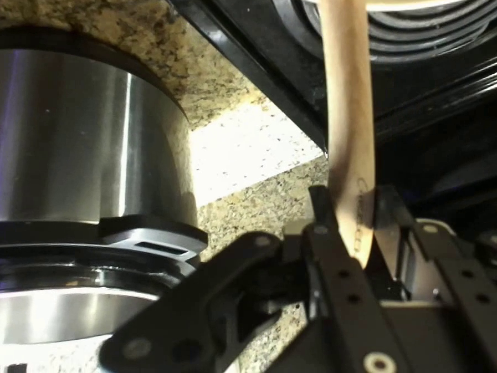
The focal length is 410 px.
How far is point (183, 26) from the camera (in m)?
0.35
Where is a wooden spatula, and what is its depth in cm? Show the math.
Location: (356, 177)
Opposite edges: (328, 121), (372, 119)
Apparent size = √((372 − 328)² + (121 − 119)²) = 44 px
Real size ≈ 1.7 cm
Depth = focal length × real size / apparent size = 410 × 1.7 / 44 = 15.8 cm
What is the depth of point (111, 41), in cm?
34.9
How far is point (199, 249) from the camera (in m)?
0.28
